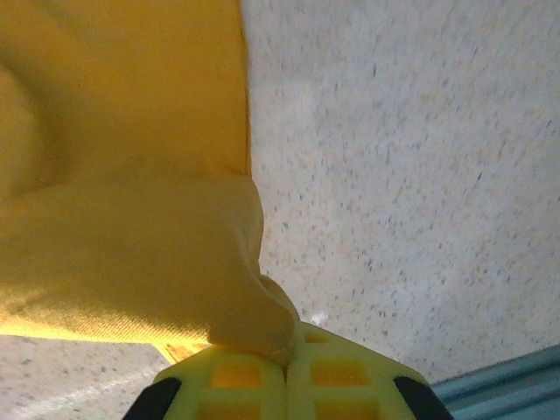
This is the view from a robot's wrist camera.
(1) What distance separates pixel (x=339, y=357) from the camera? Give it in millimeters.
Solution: About 71 mm
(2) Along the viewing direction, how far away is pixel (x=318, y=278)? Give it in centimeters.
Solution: About 25.3 cm
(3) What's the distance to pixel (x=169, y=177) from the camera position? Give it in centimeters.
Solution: About 22.0 cm
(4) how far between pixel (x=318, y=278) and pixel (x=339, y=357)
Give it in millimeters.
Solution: About 184 mm
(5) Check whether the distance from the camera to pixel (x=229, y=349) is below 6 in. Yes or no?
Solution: Yes
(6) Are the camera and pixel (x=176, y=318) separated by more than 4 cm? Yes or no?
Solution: Yes
